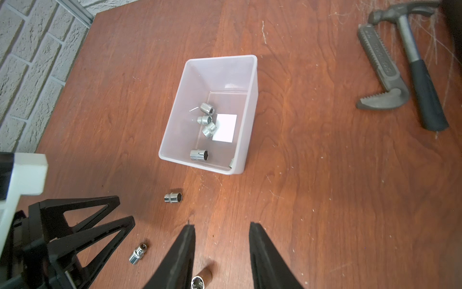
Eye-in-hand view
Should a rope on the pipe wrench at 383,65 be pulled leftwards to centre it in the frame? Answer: yes
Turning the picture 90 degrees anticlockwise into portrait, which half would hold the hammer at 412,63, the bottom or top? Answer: top
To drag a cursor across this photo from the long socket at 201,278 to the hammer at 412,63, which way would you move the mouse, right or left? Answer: right
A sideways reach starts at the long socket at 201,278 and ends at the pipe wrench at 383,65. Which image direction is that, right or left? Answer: right
